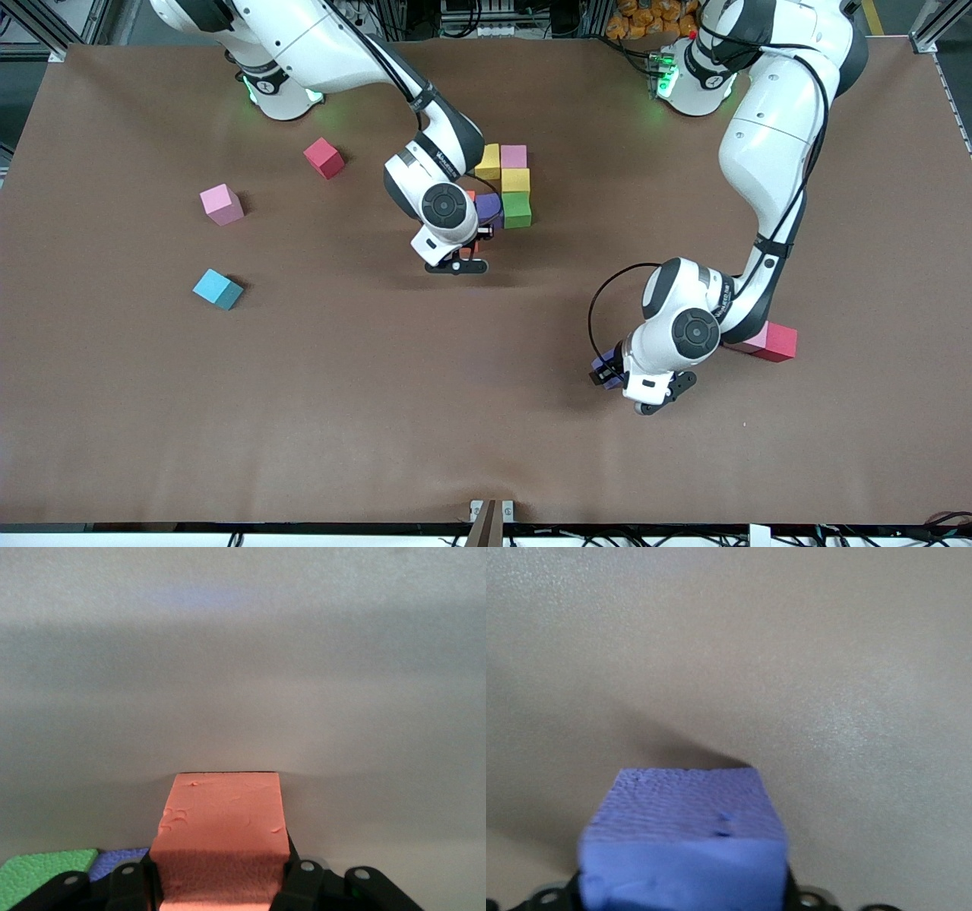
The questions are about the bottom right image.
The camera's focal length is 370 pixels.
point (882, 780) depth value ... 17.5 centimeters.
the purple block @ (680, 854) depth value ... 10.0 centimeters.
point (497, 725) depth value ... 14.8 centimeters.
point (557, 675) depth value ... 14.7 centimeters.
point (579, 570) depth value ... 14.0 centimeters.
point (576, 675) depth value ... 14.8 centimeters.
